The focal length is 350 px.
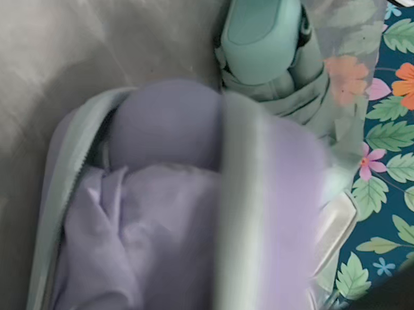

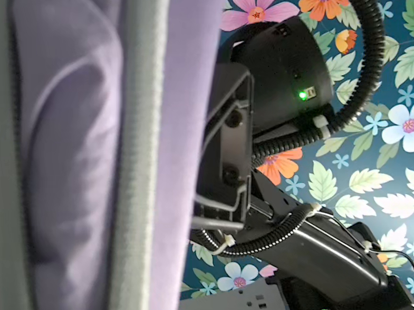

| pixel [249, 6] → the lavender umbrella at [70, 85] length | 0.77 m |
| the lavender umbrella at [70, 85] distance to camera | 0.05 m |
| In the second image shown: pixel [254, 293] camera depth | 0.48 m |
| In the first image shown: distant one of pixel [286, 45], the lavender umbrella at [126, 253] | Pixel [286, 45] |
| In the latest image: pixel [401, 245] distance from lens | 0.89 m |
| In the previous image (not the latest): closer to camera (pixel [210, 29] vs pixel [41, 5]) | Pixel [41, 5] |
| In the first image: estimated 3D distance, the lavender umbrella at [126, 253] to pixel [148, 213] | 0.01 m |
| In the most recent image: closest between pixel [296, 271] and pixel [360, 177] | Pixel [296, 271] |
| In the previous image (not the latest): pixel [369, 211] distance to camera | 0.78 m |
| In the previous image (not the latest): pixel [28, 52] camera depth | 0.09 m |
